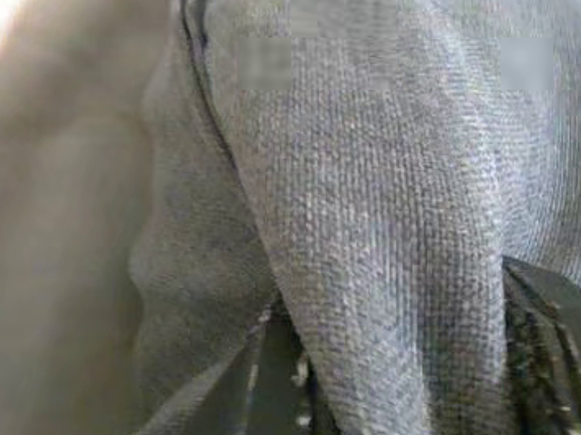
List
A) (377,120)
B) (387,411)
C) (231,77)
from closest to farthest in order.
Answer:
1. (387,411)
2. (377,120)
3. (231,77)

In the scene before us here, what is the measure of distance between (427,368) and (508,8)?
0.315ft

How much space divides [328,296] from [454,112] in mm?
39

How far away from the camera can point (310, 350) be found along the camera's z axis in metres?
0.073

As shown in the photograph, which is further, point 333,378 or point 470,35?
point 470,35

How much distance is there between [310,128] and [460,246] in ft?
0.094

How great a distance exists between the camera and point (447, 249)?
80 millimetres

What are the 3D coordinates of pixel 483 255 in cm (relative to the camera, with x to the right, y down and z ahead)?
(2.4, 0.5, 8.0)

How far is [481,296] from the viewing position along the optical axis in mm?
76

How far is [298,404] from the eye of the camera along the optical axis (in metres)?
0.069

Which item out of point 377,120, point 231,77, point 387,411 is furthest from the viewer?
point 231,77

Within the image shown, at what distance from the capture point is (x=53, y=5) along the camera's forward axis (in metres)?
0.180

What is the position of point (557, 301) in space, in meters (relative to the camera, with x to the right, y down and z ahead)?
(0.032, 0.010, 0.077)

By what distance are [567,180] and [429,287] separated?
5.8 cm

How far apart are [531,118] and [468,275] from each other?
56mm

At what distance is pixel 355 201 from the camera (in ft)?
0.277

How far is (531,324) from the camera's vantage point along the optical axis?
0.241 ft

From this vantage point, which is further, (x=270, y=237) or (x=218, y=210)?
(x=218, y=210)

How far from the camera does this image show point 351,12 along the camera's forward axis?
0.391ft

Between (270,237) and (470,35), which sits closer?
(270,237)

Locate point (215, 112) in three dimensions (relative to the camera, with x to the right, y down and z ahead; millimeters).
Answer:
(-13, -19, 122)

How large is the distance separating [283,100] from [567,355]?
56 millimetres

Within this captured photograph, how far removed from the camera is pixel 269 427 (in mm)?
67
